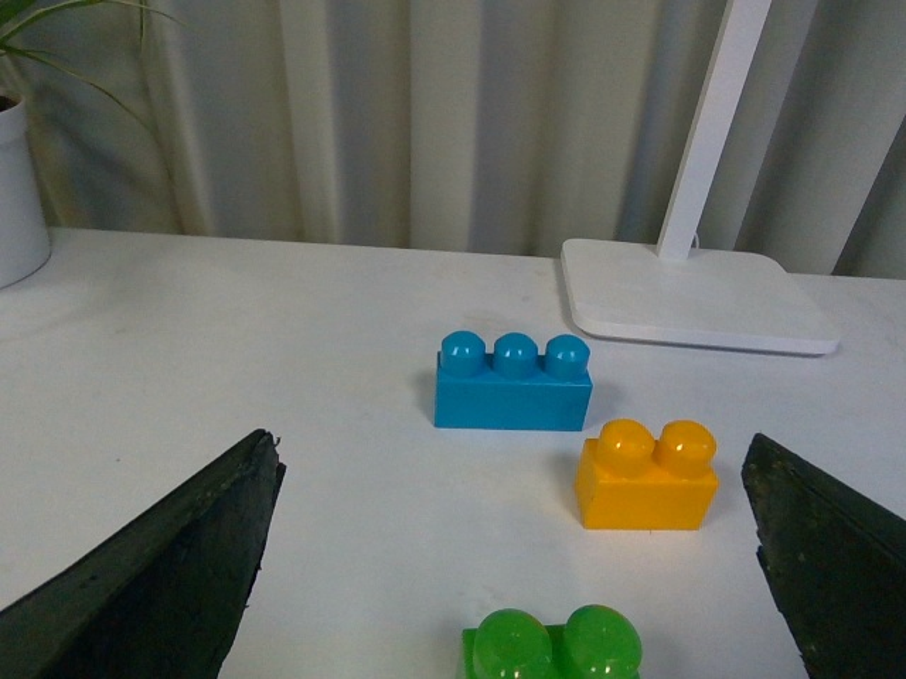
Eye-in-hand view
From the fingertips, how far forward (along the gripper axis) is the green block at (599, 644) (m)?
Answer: Approximately 0.038 m
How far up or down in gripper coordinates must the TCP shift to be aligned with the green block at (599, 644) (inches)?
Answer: Down by 4.7 in
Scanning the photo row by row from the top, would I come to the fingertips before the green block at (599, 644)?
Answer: Yes
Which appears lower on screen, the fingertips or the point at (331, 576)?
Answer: The point at (331, 576)
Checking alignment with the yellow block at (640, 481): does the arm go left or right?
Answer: Right
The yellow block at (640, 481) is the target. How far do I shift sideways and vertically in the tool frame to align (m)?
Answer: Right by 0.084 m, then down by 0.133 m
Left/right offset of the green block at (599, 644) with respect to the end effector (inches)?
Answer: Right by 1.6 in
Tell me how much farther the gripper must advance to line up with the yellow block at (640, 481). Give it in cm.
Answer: Approximately 13.2 cm
